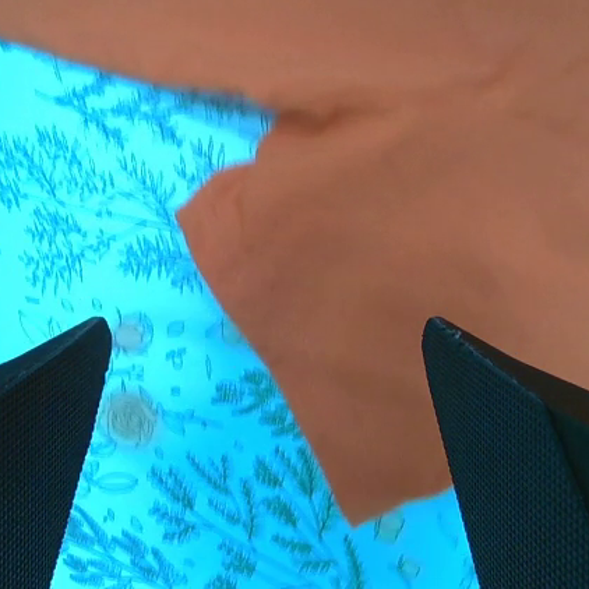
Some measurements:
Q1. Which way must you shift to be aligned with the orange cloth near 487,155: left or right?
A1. right

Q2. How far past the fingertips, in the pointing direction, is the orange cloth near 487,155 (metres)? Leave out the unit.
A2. 0.079

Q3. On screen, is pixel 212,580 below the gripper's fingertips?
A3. yes

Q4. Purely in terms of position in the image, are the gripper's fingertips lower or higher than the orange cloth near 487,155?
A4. lower

